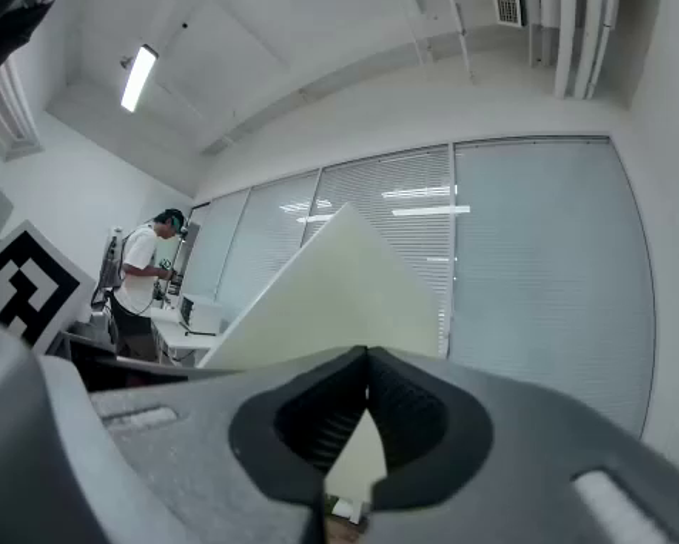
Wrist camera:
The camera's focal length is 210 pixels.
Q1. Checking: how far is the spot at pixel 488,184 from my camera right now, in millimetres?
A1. ~1035 millimetres

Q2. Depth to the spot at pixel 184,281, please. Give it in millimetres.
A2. ~2966 millimetres

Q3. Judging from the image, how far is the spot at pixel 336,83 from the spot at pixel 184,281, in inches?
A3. ~138.1 inches

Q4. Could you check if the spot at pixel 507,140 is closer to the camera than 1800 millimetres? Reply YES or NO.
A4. YES

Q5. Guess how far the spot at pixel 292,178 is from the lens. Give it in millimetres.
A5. ~2098 millimetres

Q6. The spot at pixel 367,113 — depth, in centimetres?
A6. ~175.5 centimetres

